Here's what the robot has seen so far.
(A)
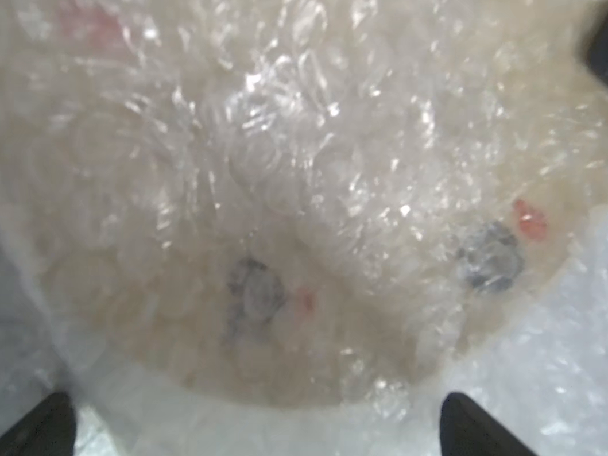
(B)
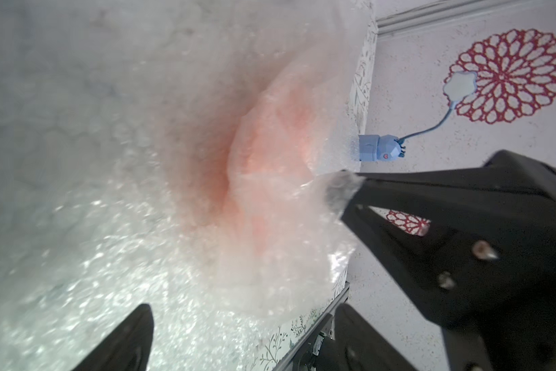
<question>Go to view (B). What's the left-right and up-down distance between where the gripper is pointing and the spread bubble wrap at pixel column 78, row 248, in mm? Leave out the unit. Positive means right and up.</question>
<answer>[-84, +12]</answer>
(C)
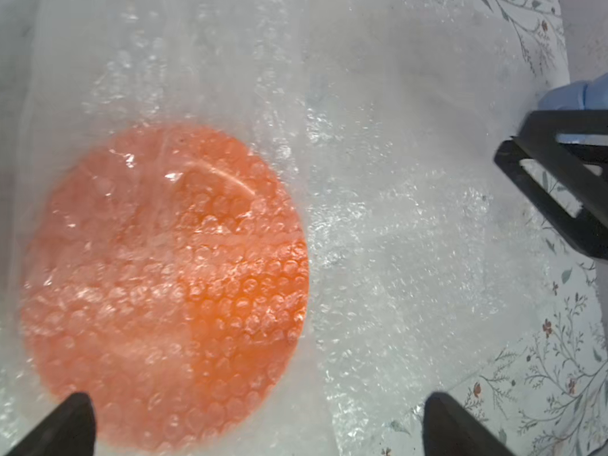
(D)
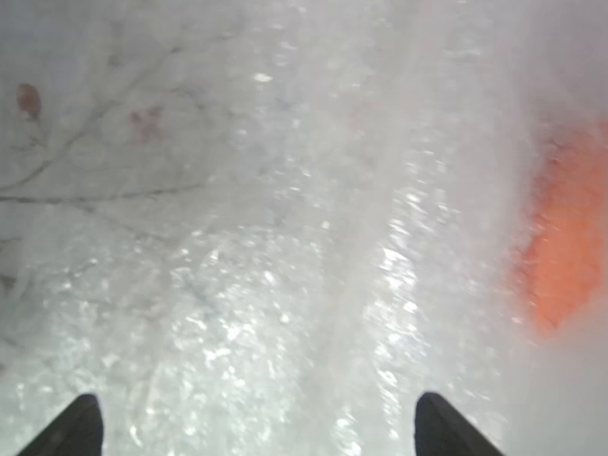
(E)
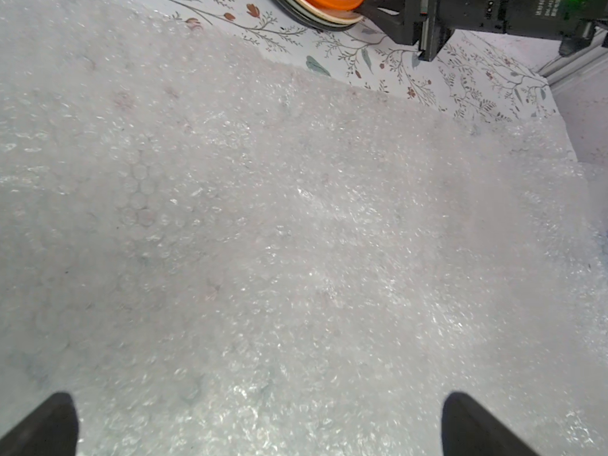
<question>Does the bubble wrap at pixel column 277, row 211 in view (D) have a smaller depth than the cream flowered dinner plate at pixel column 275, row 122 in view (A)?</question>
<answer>No.</answer>
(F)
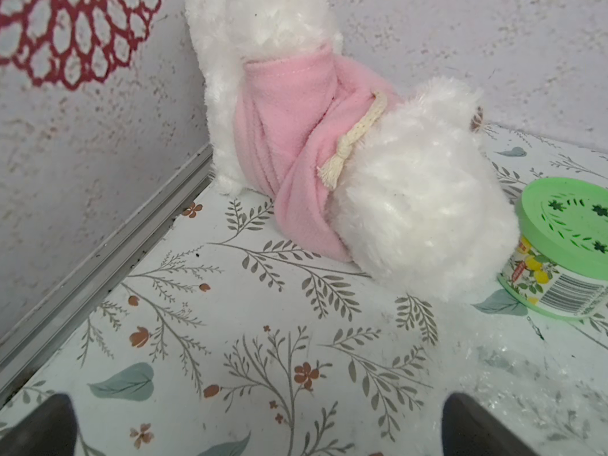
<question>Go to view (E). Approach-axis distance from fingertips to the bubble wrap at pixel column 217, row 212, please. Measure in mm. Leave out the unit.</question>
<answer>168</answer>
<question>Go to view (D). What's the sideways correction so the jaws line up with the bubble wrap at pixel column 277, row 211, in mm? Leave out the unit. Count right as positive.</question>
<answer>+3</answer>
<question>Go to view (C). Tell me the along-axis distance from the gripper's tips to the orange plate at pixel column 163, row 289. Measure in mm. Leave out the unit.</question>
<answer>91</answer>
